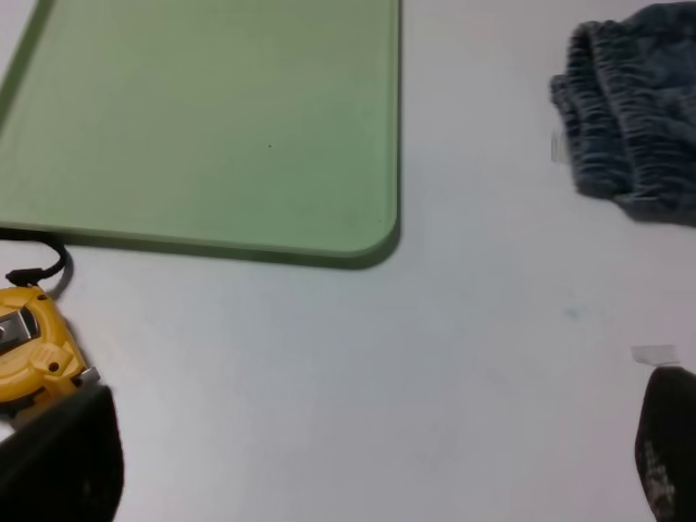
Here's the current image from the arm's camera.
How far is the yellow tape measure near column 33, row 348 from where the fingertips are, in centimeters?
roughly 27.2 cm
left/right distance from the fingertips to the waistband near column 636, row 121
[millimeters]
right: 190 mm
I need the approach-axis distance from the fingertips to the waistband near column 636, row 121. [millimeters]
roughly 348 mm
